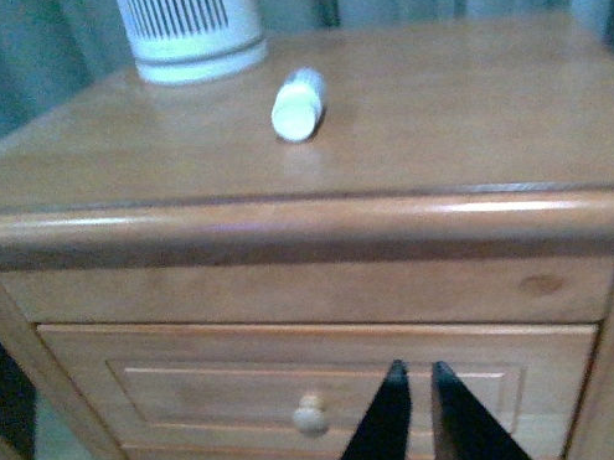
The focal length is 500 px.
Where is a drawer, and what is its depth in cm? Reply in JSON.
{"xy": [493, 282], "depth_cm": 27.8}
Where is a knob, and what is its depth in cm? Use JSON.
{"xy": [311, 423], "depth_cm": 36.8}
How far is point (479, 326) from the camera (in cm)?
30.3
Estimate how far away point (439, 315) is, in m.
0.298
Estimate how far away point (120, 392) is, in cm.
38.7
